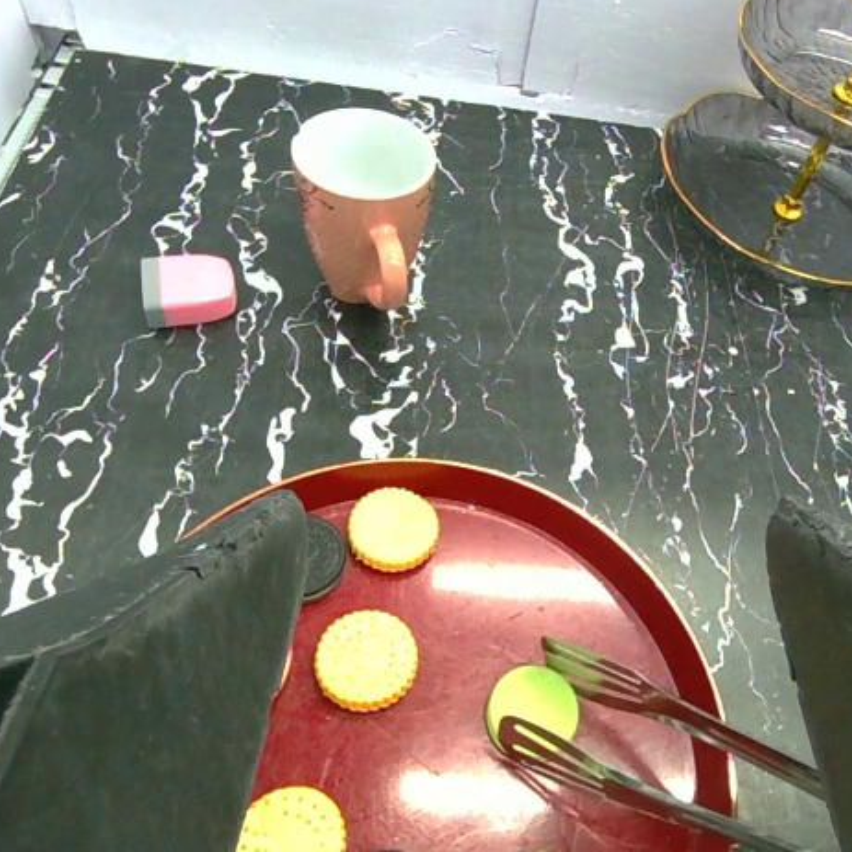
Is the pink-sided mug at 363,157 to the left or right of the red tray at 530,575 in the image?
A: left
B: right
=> A
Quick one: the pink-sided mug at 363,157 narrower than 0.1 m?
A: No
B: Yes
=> B
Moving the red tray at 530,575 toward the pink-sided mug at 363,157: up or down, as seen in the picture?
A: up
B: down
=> A
